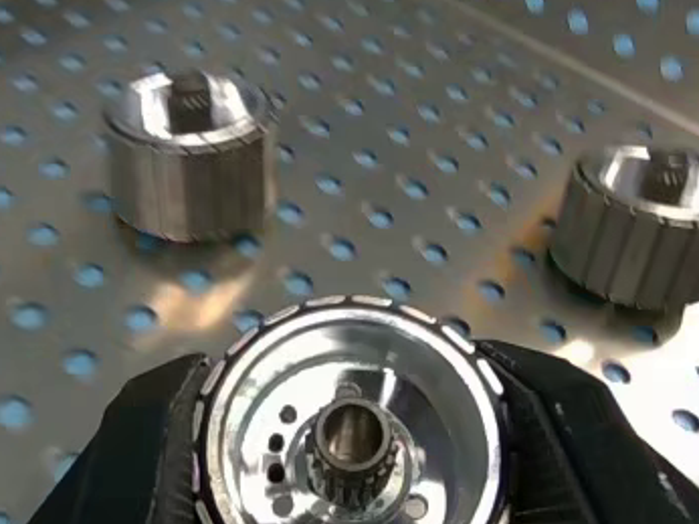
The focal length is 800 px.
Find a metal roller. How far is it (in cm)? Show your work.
Pixel: (653, 221)
Endpoints: (623, 305), (675, 149)
Size in the image = sqrt((675 - 623)^2 + (305 - 149)^2) = 164 px
Real size: about 3.6 cm
Distance = focal length * real size / size in the image = 800 * 3.6 / 164 = 17.6 cm
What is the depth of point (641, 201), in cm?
16.5
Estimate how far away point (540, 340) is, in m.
0.17
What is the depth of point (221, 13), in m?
0.24
